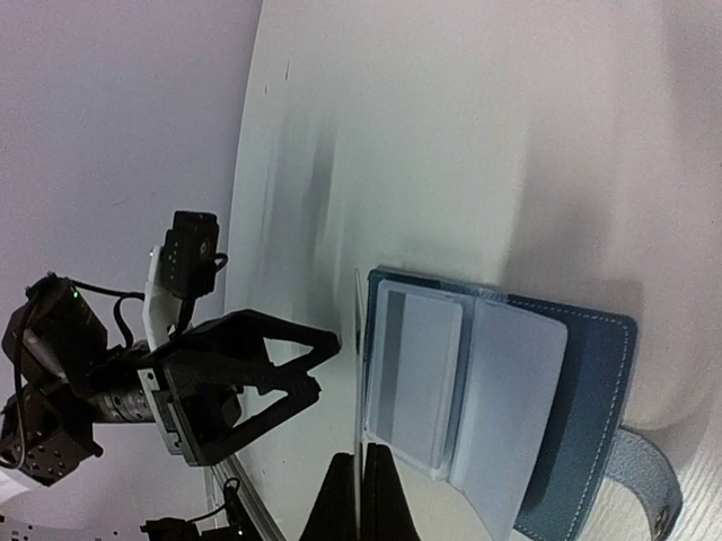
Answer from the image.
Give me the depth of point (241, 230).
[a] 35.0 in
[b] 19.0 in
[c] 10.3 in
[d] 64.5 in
b
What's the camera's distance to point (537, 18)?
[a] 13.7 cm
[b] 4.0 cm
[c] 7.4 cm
a
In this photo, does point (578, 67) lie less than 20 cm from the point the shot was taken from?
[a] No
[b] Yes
b
